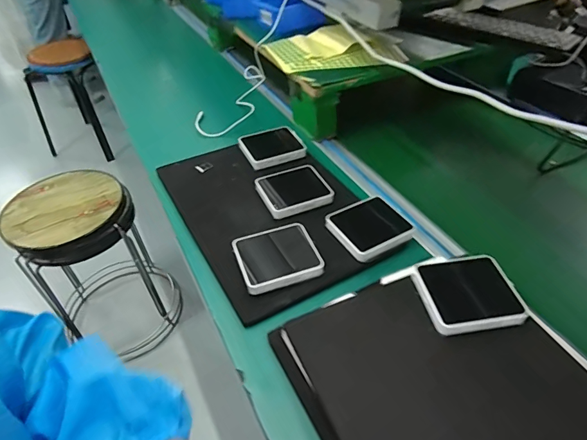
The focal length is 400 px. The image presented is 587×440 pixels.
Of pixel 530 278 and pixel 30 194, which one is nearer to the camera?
pixel 530 278

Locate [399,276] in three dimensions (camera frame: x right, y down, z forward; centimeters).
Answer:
(12.8, 6.8, 47.9)

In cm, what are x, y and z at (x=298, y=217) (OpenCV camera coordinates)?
(0.8, -0.4, 58.3)

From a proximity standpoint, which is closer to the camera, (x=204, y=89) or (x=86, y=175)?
(x=86, y=175)

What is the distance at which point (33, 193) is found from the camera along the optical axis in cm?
104.7

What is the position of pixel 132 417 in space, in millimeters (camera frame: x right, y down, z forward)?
(-117, 144, 293)

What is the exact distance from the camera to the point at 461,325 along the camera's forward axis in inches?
15.89

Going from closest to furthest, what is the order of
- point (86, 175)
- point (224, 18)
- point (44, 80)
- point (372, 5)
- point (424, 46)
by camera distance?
point (372, 5) → point (424, 46) → point (224, 18) → point (86, 175) → point (44, 80)

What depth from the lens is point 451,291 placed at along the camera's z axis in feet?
1.651

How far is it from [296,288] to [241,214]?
6.35 inches

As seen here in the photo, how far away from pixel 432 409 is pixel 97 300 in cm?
131.0

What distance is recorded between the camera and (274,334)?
0.448m

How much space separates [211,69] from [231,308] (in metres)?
1.461

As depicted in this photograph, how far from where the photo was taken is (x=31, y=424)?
0.911 feet

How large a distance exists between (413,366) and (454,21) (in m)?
0.745

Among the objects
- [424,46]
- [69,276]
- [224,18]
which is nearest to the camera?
[424,46]

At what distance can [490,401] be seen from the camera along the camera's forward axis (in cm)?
37.8

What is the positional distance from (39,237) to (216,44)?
0.652 m

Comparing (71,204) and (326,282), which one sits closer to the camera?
(326,282)

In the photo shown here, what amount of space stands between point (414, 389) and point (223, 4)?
0.923 m

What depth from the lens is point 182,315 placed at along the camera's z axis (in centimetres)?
133.1

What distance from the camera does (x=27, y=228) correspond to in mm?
951

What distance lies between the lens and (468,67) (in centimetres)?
86.9
